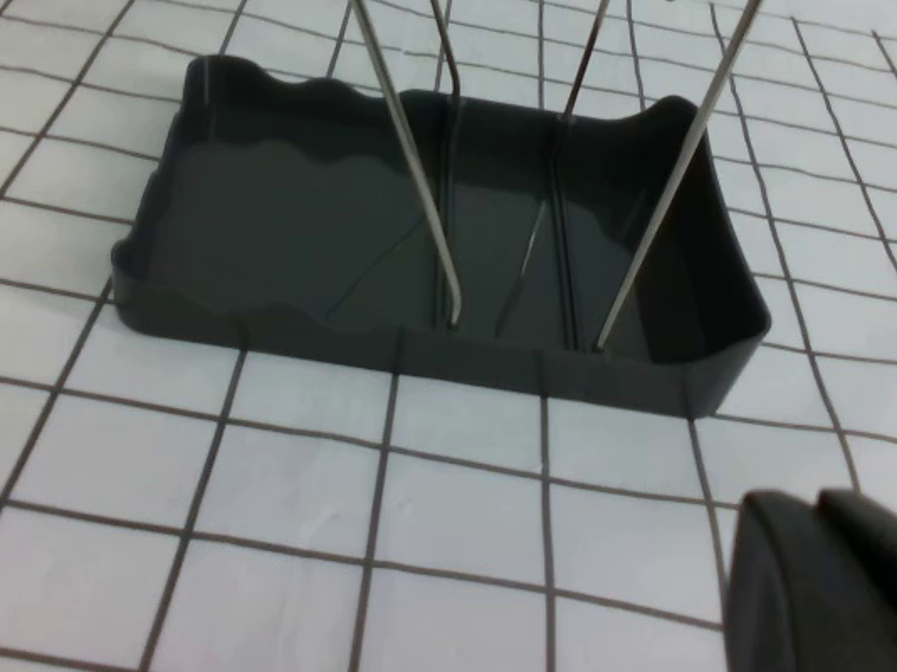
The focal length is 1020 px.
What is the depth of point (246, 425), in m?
0.315
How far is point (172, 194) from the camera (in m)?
0.387
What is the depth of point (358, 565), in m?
0.288
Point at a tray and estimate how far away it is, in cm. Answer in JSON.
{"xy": [372, 336], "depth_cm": 32.3}
